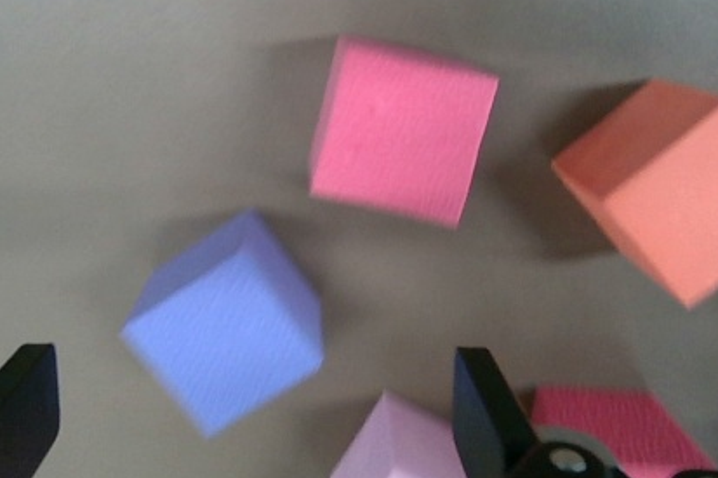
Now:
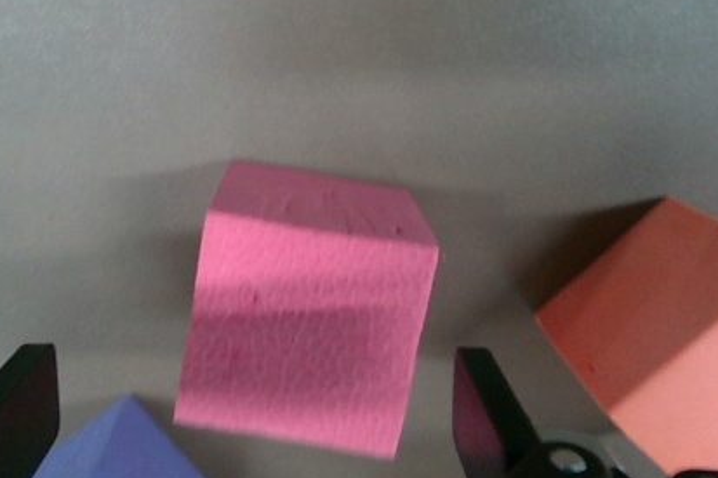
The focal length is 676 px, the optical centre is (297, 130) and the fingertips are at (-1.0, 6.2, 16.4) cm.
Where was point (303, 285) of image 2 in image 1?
[406, 101]
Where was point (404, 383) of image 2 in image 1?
[467, 173]
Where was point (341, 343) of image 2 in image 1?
[429, 142]
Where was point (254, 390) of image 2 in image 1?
[368, 172]
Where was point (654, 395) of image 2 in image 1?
[631, 191]
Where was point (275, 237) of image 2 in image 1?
[389, 68]
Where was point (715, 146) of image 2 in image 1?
[690, 43]
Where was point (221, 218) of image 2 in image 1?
[353, 53]
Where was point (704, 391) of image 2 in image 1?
[665, 191]
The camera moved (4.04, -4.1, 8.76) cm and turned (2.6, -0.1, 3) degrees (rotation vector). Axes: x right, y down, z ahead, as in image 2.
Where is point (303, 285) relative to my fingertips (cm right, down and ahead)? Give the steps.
Match in image 1: (406, 101)
Lens distortion: small
With the camera's turn undone = (406, 101) rotated by (-2.6, 0.1, -3) degrees = (406, 126)
Shift in y = 126 - 285 = -159 px
Pixels from centre = 126 - 130 = -4 px
Depth = (focal length * move down - pixels from centre * move ahead) / shift = (676 * (-4.1) - (-4) * 8.76) / (-159) = (-2771.6 - (-35.04)) / (-159) = -2736.56 / (-159) = 17.2 cm
Right of the camera = (x - centre x) * depth / focal length = (303 - 297) * 17.2 / 676 = 0.2 cm
Down from the camera = (y - centre y) * depth / focal length = (285 - 130) * 17.2 / 676 = 3.9 cm
From the fingertips = (right, down, depth) - fingertips = (0.2, 3.9, 17.2) - (-1.0, 6.2, 16.4) = (1.2, -2.3, 0.8) cm
Is that point where the fingertips would close? no
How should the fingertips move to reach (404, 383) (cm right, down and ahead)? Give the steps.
Match in image 1: (467, 173)
Lens distortion: small
With the camera's turn undone = (467, 173) rotated by (-2.6, 0.1, -3) degrees = (472, 195)
Shift in y = 195 - 383 = -188 px
Pixels from centre = 195 - 130 = 65 px
Depth = (focal length * move down - pixels from centre * move ahead) / shift = (676 * (-4.1) - 65 * 8.76) / (-188) = (-2771.6 - 569.4) / (-188) = -3341 / (-188) = 17.8 cm
Right of the camera = (x - centre x) * depth / focal length = (404 - 297) * 17.8 / 676 = 2.8 cm
Down from the camera = (y - centre y) * depth / focal length = (383 - 130) * 17.8 / 676 = 6.7 cm
From the fingertips = (right, down, depth) - fingertips = (2.8, 6.7, 17.8) - (-1.0, 6.2, 16.4) = (3.8, 0.5, 1.4) cm
Is that point where the fingertips would close? maybe
